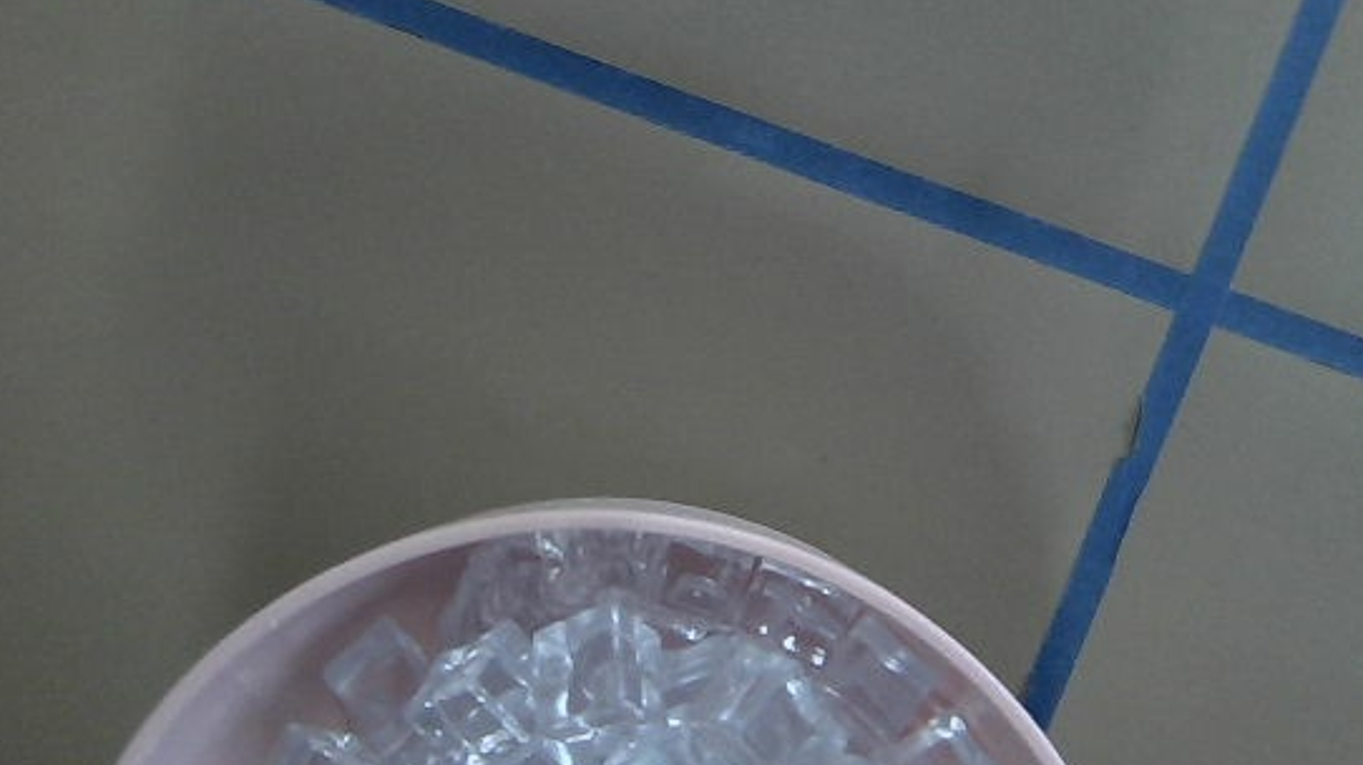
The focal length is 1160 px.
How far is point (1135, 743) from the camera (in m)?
0.307
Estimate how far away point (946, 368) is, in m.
0.299
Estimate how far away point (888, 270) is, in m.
0.297
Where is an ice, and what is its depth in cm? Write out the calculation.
Location: (378, 673)
Edge pixels: (349, 716), (419, 647)
Span in pixels = √((419 − 349)² + (716 − 647)²) = 98 px
Actual span ≈ 2.2 cm
Depth = focal length × actual span / span in pixels = 1160 × 2.2 / 98 = 26.0 cm
